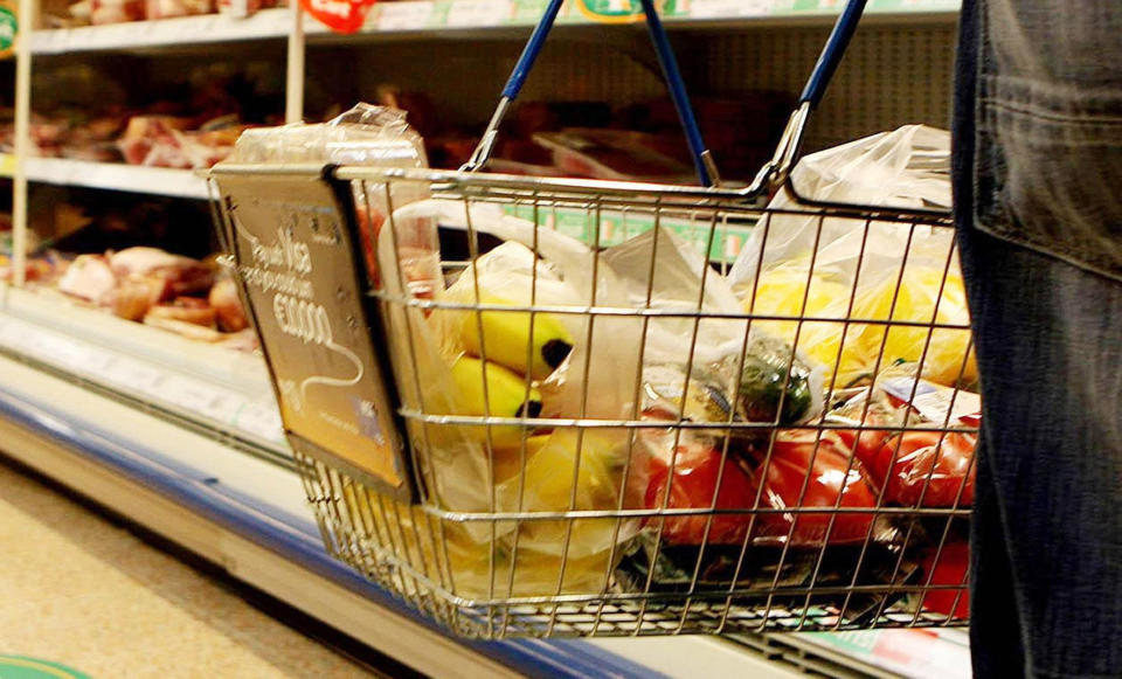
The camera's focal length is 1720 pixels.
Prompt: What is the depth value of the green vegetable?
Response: 37.6 in

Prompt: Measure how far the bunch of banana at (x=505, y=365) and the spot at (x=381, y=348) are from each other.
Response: 2.8 in

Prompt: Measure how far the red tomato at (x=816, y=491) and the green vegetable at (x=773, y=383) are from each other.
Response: 2.9 in

